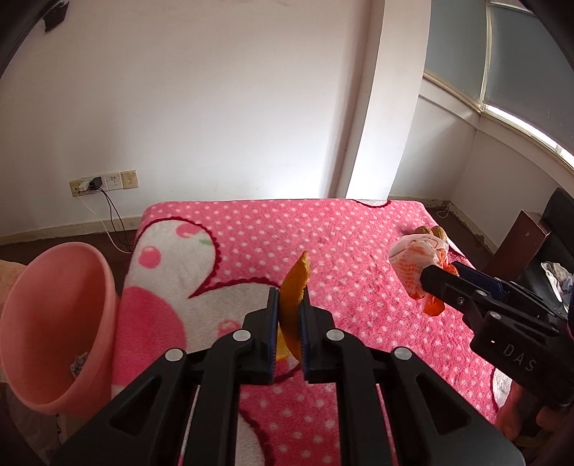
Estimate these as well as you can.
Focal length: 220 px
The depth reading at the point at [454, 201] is 154.0 cm.
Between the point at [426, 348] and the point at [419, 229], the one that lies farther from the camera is the point at [419, 229].
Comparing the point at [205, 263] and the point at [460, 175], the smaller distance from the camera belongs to the point at [205, 263].
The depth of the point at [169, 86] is 60.9 cm.
